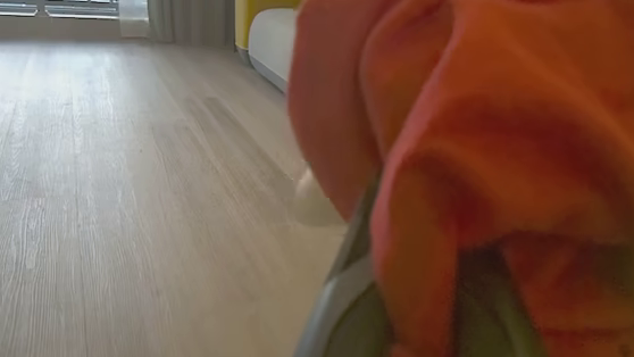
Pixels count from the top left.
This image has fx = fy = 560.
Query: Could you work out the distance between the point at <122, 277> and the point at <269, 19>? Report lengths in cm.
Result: I get 167.2 cm.
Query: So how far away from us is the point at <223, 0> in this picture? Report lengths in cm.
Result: 348.6 cm, roughly.
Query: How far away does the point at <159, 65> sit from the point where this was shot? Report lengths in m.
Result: That's 2.896 m.
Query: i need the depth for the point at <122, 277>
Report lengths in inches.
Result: 47.3 in or so.
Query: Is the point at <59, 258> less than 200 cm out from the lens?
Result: Yep.
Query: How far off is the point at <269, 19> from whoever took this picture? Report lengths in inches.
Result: About 102.1 in from the camera.
